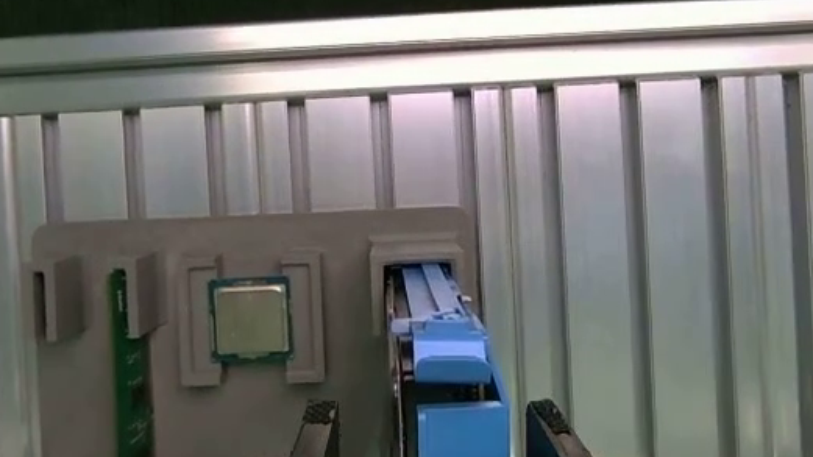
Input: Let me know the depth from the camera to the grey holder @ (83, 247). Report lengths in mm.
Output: 285 millimeters
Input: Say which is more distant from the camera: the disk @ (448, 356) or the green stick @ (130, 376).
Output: The green stick
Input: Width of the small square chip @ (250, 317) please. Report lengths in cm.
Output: 3.5 centimeters
